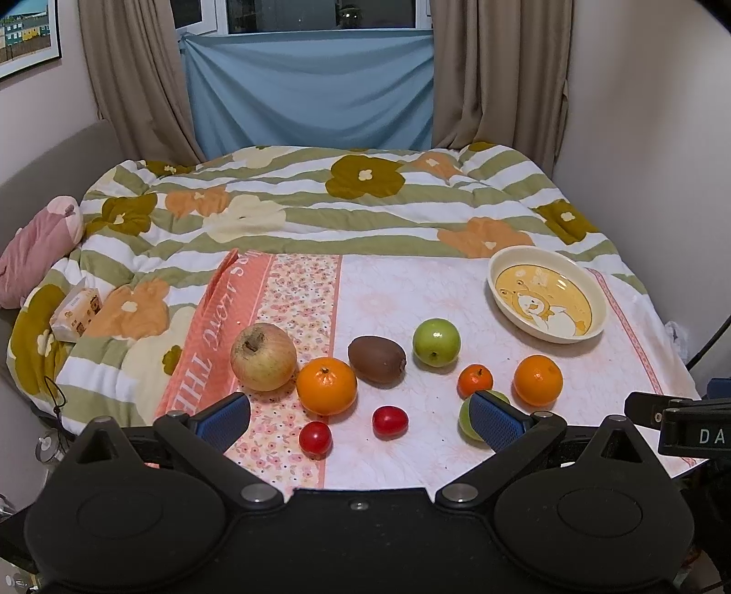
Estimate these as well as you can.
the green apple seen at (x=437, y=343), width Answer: About 0.05 meters.
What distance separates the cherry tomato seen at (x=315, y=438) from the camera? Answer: About 0.31 meters.
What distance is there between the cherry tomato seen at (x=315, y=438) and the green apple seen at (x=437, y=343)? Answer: About 0.16 meters.
